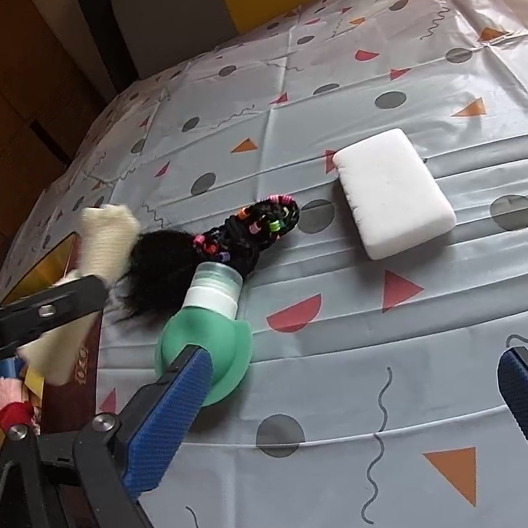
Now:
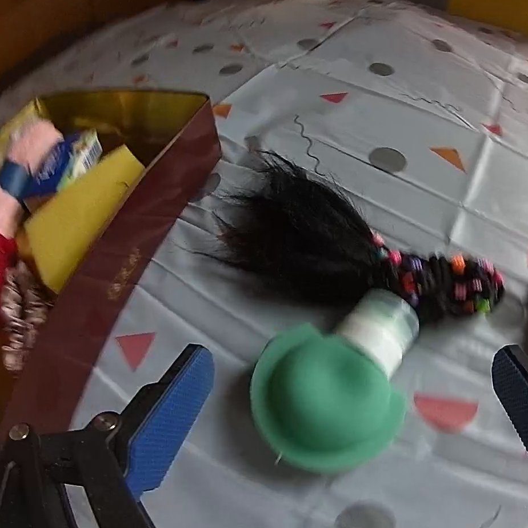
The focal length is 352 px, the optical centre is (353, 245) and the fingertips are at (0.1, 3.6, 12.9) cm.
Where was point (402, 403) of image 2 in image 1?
[247, 328]
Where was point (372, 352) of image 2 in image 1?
[199, 305]
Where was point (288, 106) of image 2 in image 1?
[138, 199]
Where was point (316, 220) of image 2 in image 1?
[156, 256]
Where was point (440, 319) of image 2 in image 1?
[257, 256]
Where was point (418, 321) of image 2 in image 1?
[234, 268]
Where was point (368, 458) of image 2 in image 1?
[242, 380]
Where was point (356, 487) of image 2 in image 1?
[258, 408]
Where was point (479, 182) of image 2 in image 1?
[269, 146]
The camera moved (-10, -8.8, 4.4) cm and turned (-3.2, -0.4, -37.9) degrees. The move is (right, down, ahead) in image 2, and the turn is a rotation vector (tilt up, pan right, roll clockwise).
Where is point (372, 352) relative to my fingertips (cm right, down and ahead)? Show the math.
Match in image 1: (199, 305)
Lens distortion: large, but it has little effect on this depth
Corrected for the turn = (199, 305) rotated by (3.2, 0.4, 37.9) degrees = (204, 180)
Parallax in y = 180 - 352 = -172 px
Pixels from centre = 180 - 245 = -65 px
Depth = (focal length * move down - pixels from centre * move ahead) / parallax = (352 * (-8.8) - (-65) * 4.4) / (-172) = (-3097.6 - (-286)) / (-172) = -2811.6 / (-172) = 16.3 cm
Right of the camera = (x - centre x) * depth / focal length = (372 - 353) * 16.3 / 352 = 0.9 cm
Down from the camera = (y - centre y) * depth / focal length = (352 - 245) * 16.3 / 352 = 5.0 cm
From the fingertips = (right, down, depth) - fingertips = (0.9, 5.0, 16.3) - (0.1, 3.6, 12.9) = (0.8, 1.4, 3.4) cm
Is that point where the fingertips would close? no
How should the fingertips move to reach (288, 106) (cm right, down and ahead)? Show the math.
Match in image 1: (138, 199)
Lens distortion: too large to triangulate
Depth: about 31.3 cm
Right of the camera: about -6.2 cm
Down from the camera: about -13.2 cm
From the fingertips = (right, down, depth) - fingertips = (-6.2, -13.2, 31.3) - (0.1, 3.6, 12.9) = (-6.3, -16.8, 18.4) cm
Is that point where the fingertips would close? no
